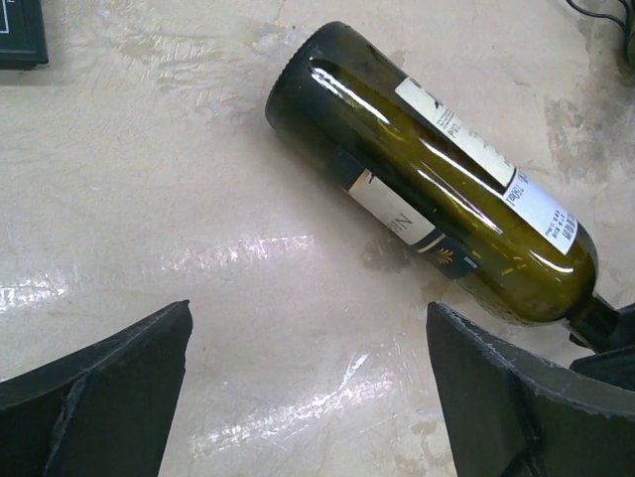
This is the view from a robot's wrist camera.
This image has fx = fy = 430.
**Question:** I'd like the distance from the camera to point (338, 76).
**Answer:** About 22.0 cm

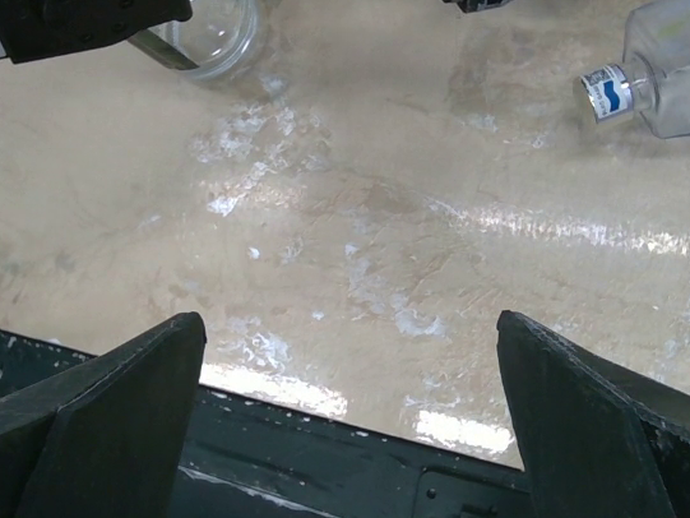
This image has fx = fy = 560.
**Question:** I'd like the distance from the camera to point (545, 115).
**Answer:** About 37.2 cm

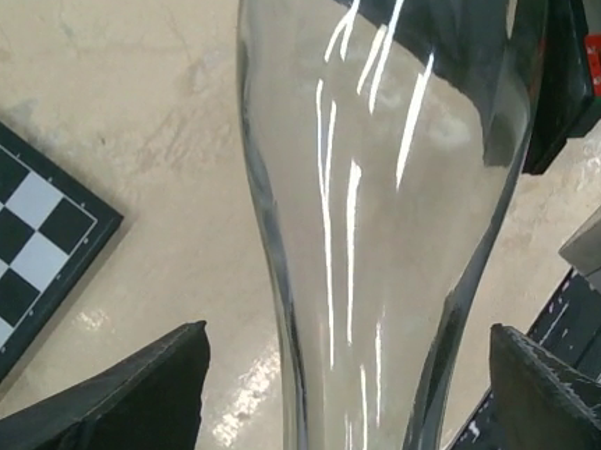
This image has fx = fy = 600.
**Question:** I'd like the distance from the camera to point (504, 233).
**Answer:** About 46.3 cm

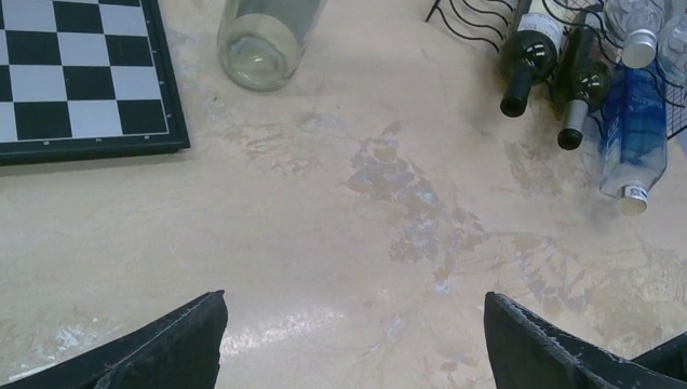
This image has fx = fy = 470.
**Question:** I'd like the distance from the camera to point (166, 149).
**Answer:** About 41.8 cm

